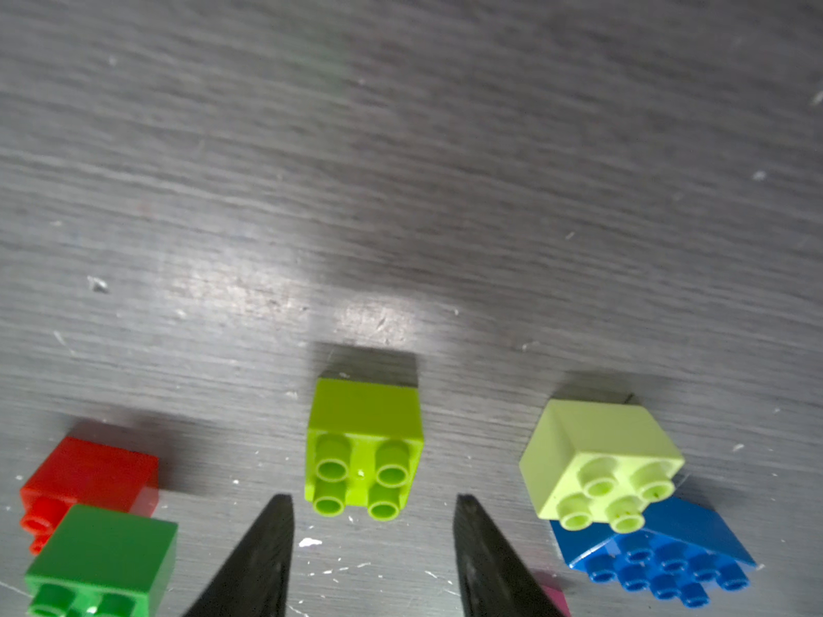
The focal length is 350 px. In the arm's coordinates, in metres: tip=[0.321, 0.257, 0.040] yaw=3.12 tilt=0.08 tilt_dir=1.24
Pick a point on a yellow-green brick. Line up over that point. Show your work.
Yellow-green brick: at (365, 446)
Spot straight below the gripper: (386, 493)
Offset right in the image ≈ -0.006 m
Offset up in the image ≈ 0.015 m
Image right, in the arm's axes = (cos(yaw), sin(yaw)) = (cos(3.12), sin(3.12)) = (-1.000, 0.022)
Image up, in the arm's axes = (-sin(yaw), cos(yaw)) = (-0.022, -1.000)
Move = offset right × image right + offset up × image up = -0.006 × (-1.000, 0.022) + 0.015 × (-0.022, -1.000) = (0.006, -0.015) m
New position = tip + move = (0.321, 0.257) + (0.006, -0.015) = (0.327, 0.242) m
Distance to move = √(0.006² + (-0.015)²) = 0.016 m
Lined up before the move (within 0.02 m)? 0.016 < 0.02, so yes
